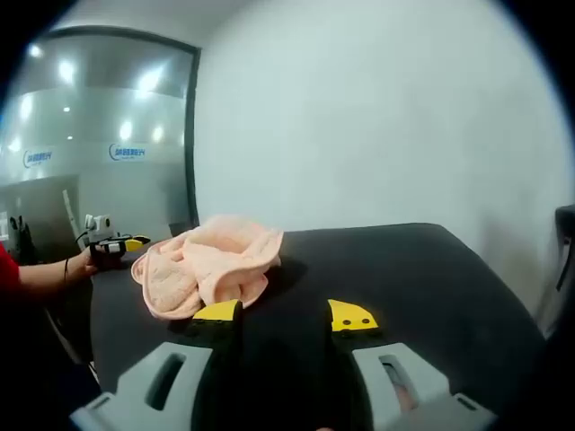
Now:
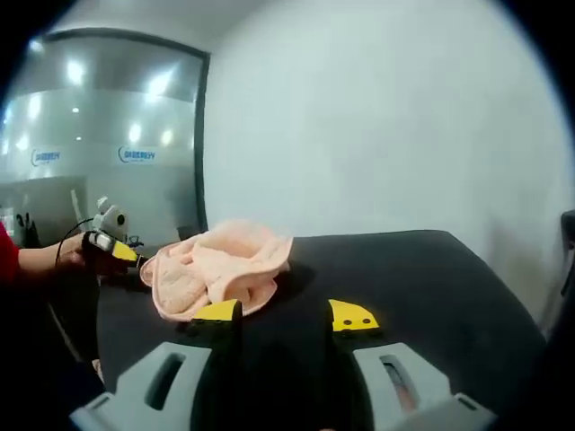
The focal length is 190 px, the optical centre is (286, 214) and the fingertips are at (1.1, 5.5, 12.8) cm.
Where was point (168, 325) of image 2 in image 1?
[160, 324]
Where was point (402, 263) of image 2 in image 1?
[397, 256]
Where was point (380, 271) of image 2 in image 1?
[374, 264]
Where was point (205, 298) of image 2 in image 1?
[196, 295]
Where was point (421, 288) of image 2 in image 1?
[417, 282]
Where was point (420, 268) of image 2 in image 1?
[416, 262]
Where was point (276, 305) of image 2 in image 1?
[267, 300]
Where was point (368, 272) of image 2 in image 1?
[362, 265]
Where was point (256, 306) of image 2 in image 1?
[247, 302]
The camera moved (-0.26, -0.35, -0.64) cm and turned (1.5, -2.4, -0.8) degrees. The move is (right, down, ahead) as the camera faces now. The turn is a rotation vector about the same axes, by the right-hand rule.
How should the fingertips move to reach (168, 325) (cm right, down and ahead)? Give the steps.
Same point in image 1: (160, 324)
Lens distortion: too large to triangulate
Estimated depth ≈ 14.9 cm
Right of the camera ≈ -12.8 cm
Down from the camera ≈ 12.0 cm
From the fingertips = (right, down, depth) - fingertips = (-12.8, 12.0, 14.9) - (1.1, 5.5, 12.8) = (-13.9, 6.5, 2.1) cm
Between the fingers? no
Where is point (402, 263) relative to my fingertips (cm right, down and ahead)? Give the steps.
Same point in image 1: (397, 256)
Lens distortion: too large to triangulate
Estimated depth ≈ 27.1 cm
Right of the camera ≈ 19.7 cm
Down from the camera ≈ 8.4 cm
From the fingertips = (right, down, depth) - fingertips = (19.7, 8.4, 27.1) - (1.1, 5.5, 12.8) = (18.6, 2.9, 14.3) cm
Between the fingers? no
